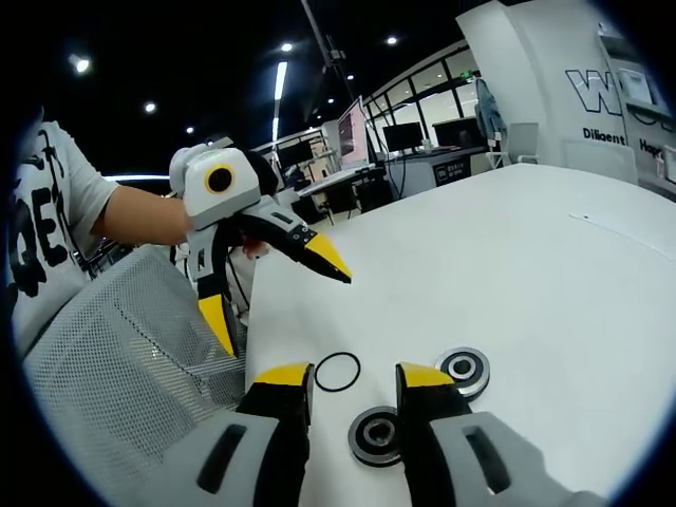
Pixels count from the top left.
depth to the surface at x=432, y=111	115.9 in
line length the surface at x=274, y=304 to the surface at x=432, y=111	156.2 in
camera depth of the surface at x=498, y=108	59.7 in
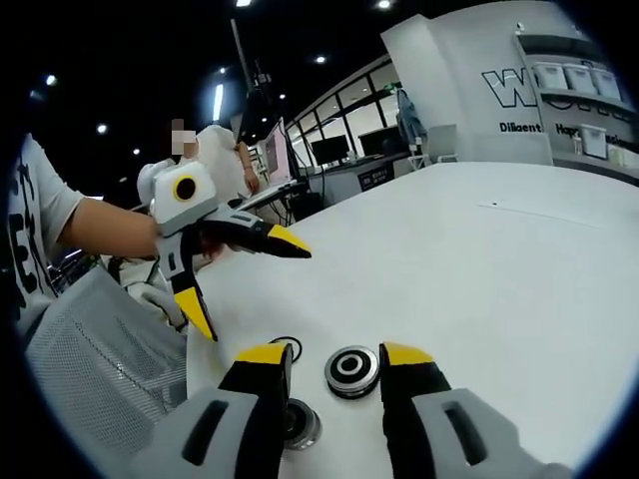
depth to the surface at x=409, y=80	69.4 in
line length the surface at x=409, y=80 to the surface at x=449, y=286	104.0 in
camera depth of the surface at x=451, y=321	6.3 in
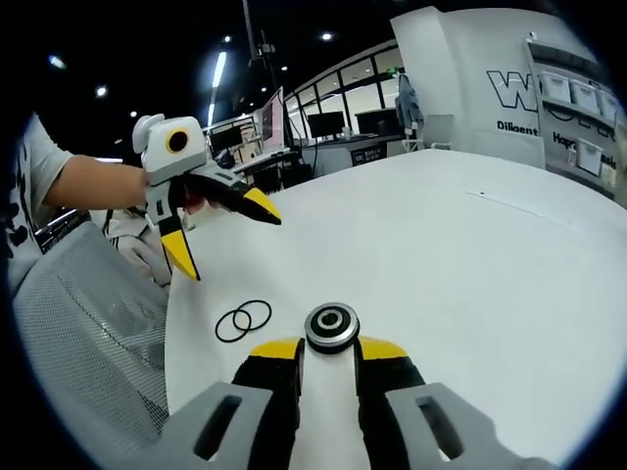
depth to the surface at x=366, y=66	101.5 in
line length the surface at x=247, y=294 to the surface at x=366, y=66	156.6 in
camera depth of the surface at x=158, y=210	6.1 in
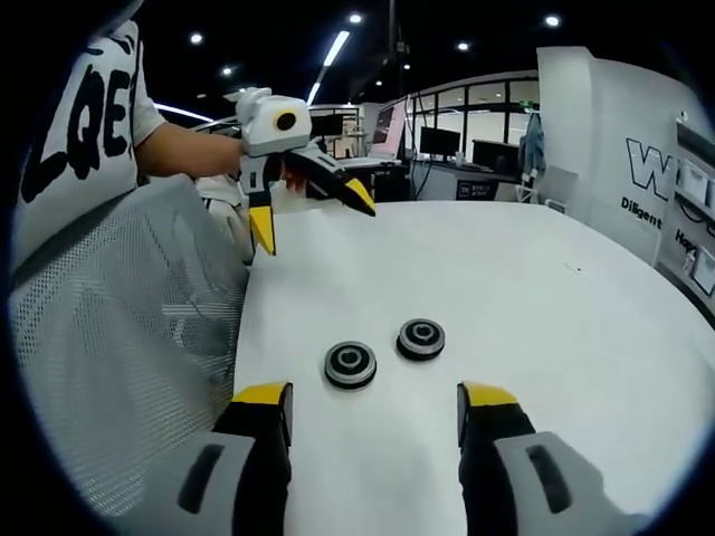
depth to the surface at x=190, y=146	9.3 in
line length the surface at x=447, y=111 to the surface at x=190, y=146	177.1 in
camera depth of the surface at x=539, y=125	58.2 in
